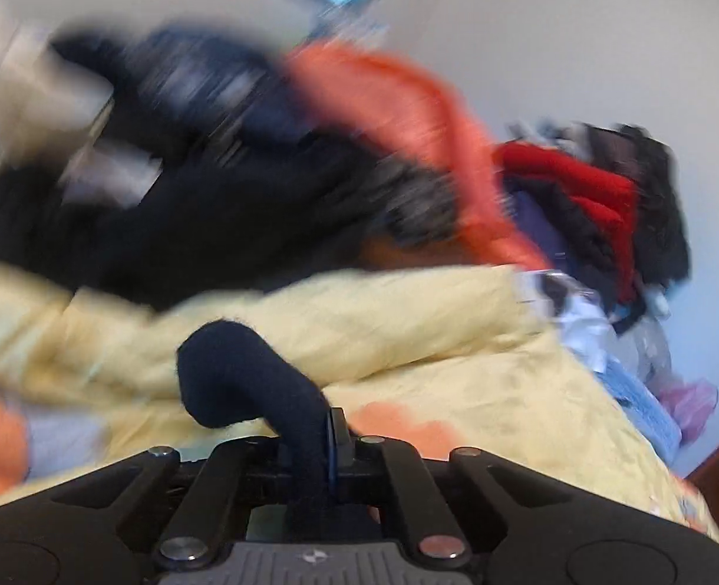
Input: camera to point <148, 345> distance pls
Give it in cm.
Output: It's roughly 16.5 cm from the lens.
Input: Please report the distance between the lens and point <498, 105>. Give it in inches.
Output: I'd say 83.7 in.
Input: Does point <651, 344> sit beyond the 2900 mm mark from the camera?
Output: No
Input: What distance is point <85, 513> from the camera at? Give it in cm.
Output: That's 5.7 cm.
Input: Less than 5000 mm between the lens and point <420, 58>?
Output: Yes
